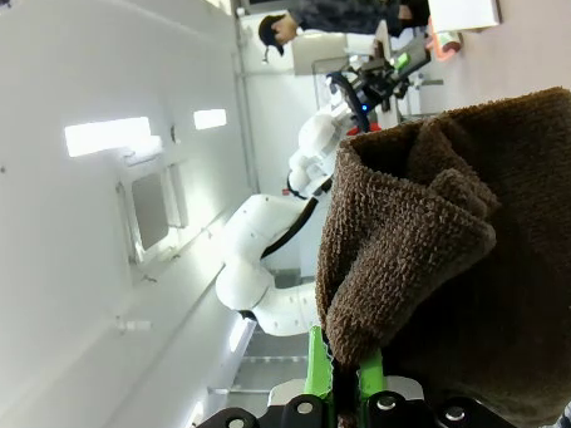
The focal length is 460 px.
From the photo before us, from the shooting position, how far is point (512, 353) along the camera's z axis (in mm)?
129

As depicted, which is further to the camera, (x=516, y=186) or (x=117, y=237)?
(x=117, y=237)

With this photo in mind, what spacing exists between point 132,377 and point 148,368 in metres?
0.244

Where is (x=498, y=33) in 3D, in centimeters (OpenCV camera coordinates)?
(33.1, -27.6, 61.7)

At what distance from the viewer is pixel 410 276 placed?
11.1 cm

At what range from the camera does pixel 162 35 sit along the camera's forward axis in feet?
12.971

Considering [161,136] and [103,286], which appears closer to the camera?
[103,286]

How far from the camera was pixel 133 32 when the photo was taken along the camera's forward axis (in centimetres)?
338.9

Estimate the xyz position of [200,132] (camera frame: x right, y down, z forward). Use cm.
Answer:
(-87.9, -85.0, 464.4)

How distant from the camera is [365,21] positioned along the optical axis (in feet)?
7.574

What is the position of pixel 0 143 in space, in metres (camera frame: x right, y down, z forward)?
(-1.374, -0.348, 1.907)

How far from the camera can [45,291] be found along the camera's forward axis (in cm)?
212.8

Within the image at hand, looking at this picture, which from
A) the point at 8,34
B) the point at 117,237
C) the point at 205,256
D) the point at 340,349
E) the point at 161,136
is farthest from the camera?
the point at 205,256

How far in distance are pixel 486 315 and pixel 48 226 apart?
2468 millimetres

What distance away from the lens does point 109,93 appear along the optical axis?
117.39 inches

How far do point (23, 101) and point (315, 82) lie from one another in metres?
4.840

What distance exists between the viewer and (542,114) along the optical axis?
12.1 cm

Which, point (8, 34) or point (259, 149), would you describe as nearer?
point (8, 34)

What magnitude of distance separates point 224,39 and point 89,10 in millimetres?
3319

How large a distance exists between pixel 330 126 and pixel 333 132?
0.017 meters

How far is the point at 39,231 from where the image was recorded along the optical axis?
84.43 inches

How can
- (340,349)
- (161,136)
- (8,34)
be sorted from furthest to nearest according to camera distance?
1. (161,136)
2. (8,34)
3. (340,349)

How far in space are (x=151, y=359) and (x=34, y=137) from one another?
177.2 centimetres
